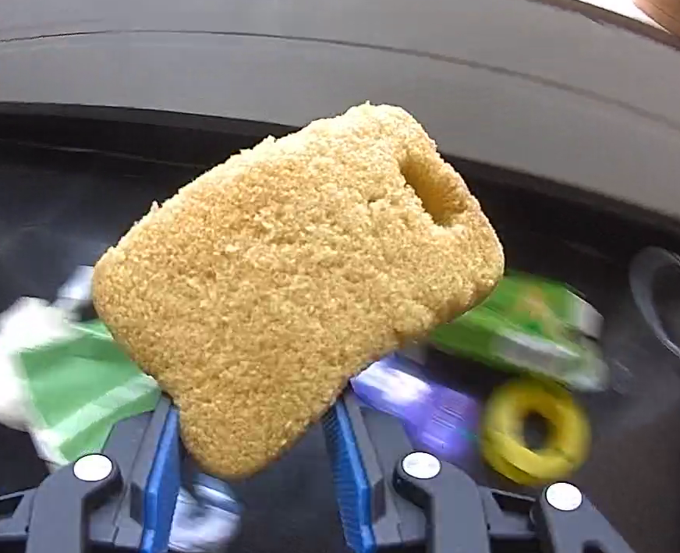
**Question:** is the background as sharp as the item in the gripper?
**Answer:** No, the background objects are blurred while the held item is fairly sharp.

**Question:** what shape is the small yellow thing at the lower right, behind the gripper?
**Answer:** a ring with a hole through the middle

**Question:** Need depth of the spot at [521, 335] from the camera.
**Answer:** 10.0 inches

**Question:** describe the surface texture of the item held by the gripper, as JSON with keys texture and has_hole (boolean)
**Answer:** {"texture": "rough, porous and crumbly", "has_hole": true}

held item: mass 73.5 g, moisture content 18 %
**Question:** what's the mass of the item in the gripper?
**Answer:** The held item has a mass of 73.5 g.

